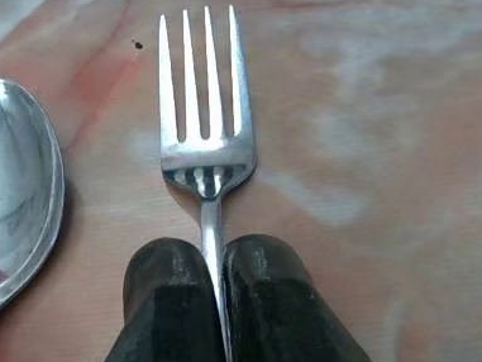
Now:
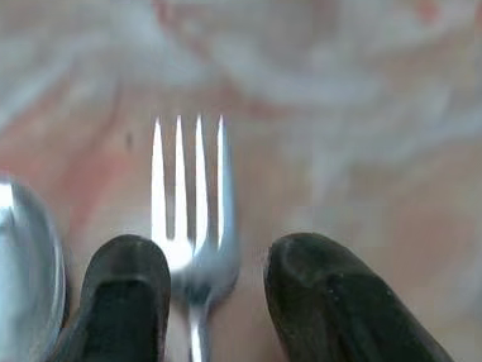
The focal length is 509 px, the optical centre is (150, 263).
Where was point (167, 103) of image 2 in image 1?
[181, 3]
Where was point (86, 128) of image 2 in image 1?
[93, 33]
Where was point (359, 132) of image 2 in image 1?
[396, 23]
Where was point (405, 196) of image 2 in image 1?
[446, 90]
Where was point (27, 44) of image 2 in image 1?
out of view
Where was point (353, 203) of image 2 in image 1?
[386, 98]
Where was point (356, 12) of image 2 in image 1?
out of view
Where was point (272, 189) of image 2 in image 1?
[294, 87]
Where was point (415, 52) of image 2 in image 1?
out of view
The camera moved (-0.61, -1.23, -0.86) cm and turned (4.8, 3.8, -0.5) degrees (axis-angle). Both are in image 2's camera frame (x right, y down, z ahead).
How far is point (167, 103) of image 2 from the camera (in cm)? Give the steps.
Match in image 1: (181, 3)
Lens distortion: small
Corrected for the turn = (181, 3) rotated by (-4.8, -3.8, 0.5) degrees = (149, 55)
Shift in y = 55 - 103 = -48 px
Pixels from centre = 55 - 263 = -208 px
Depth = (focal length * move down - pixels from centre * move ahead) / shift = (509 * (-1.23) - (-208) * (-0.86)) / (-48) = (-626.07 - 178.88) / (-48) = -804.95 / (-48) = 16.8 cm
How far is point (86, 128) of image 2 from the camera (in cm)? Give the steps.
Match in image 1: (93, 33)
Lens distortion: small
Corrected for the turn = (93, 33) rotated by (-4.8, -3.8, 0.5) degrees = (63, 80)
Shift in y = 80 - 128 = -48 px
Pixels from centre = 80 - 263 = -183 px
Depth = (focal length * move down - pixels from centre * move ahead) / shift = (509 * (-1.23) - (-183) * (-0.86)) / (-48) = (-626.07 - 157.38) / (-48) = -783.45 / (-48) = 16.3 cm
